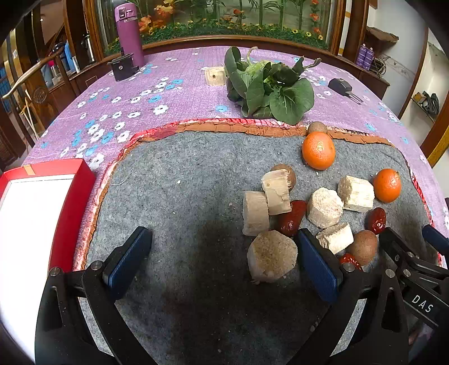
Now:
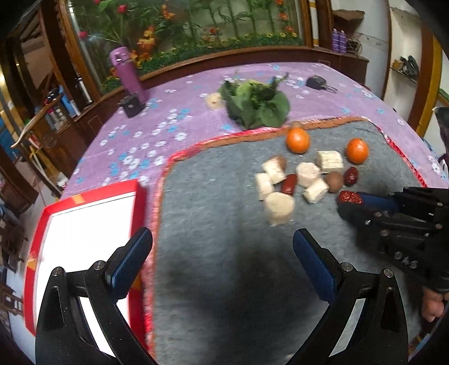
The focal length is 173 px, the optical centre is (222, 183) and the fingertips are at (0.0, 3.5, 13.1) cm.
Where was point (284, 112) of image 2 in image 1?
[304, 107]
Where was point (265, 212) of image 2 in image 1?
[247, 260]
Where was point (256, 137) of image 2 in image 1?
[259, 130]
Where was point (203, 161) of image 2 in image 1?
[173, 149]
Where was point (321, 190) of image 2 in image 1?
[347, 245]
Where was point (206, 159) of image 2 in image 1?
[179, 147]
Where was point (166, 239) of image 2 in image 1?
[96, 258]
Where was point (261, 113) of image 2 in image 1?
[273, 100]
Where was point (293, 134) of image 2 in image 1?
[314, 139]
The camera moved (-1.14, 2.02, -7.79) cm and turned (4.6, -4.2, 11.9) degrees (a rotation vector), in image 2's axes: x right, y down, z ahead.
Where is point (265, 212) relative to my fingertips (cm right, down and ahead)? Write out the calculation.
Match in image 1: (247, 260)
Lens distortion: small
Corrected for the turn = (247, 260) rotated by (-4.6, 4.2, -11.9) degrees = (279, 270)
Parallax in y = 270 - 212 = 58 px
Pixels from centre = 270 - 183 = 87 px
Depth = (focal length · move down - pixels from centre · move ahead) / parallax = (173 · 2.02 - 87 · (-7.79)) / 58 = (349.46 - (-677.73)) / 58 = 1027.19 / 58 = 17.7 cm
Right of the camera ≈ 4.6 cm
Down from the camera ≈ 3.0 cm
Offset = (right, down, depth) - fingertips = (4.6, 3.0, 17.7) - (0.0, 3.5, 13.1) = (4.6, -0.5, 4.6) cm
If I closed now, would that point be between the fingertips? no
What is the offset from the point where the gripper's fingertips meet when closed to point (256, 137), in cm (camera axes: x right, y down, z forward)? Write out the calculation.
Match in image 1: (259, 130)
Lens distortion: small
Corrected for the turn = (259, 130) rotated by (-4.6, 4.2, -11.9) degrees = (261, 136)
Parallax in x = 261 - 256 = 5 px, too small to triangulate
Depth by eye ≈ 24.6 cm
Right of the camera ≈ 5.1 cm
Down from the camera ≈ -6.8 cm
Offset = (right, down, depth) - fingertips = (5.1, -6.8, 24.6) - (0.0, 3.5, 13.1) = (5.1, -10.3, 11.5) cm
If I closed now, would that point be between the fingertips? no
